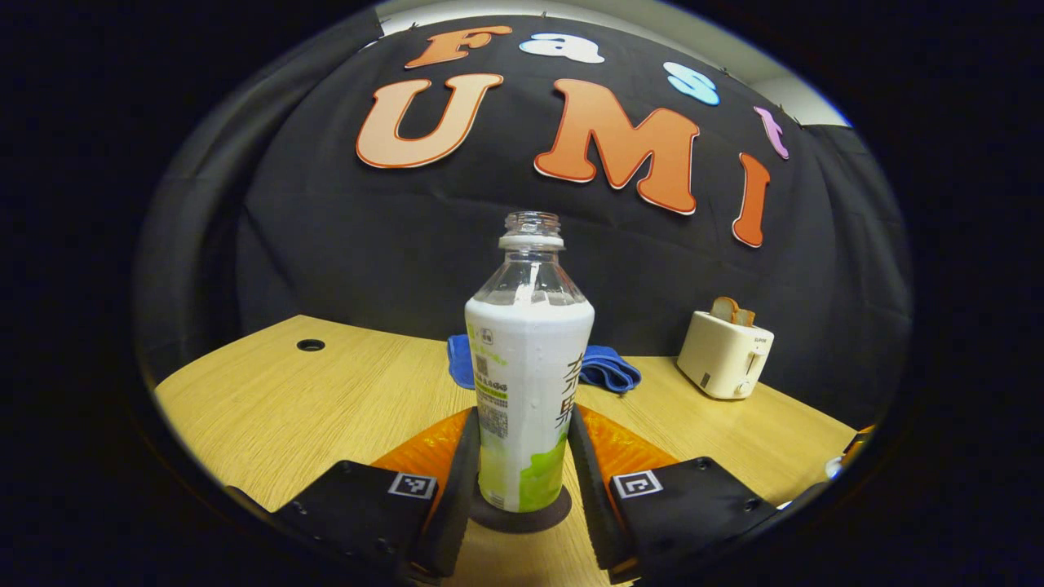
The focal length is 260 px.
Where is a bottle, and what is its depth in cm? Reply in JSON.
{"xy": [527, 312], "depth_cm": 8.7}
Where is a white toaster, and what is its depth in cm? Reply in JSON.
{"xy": [723, 355], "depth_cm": 35.0}
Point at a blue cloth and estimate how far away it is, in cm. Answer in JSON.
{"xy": [607, 372], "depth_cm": 37.5}
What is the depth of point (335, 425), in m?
0.180
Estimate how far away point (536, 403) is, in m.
0.096
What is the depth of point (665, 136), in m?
0.377
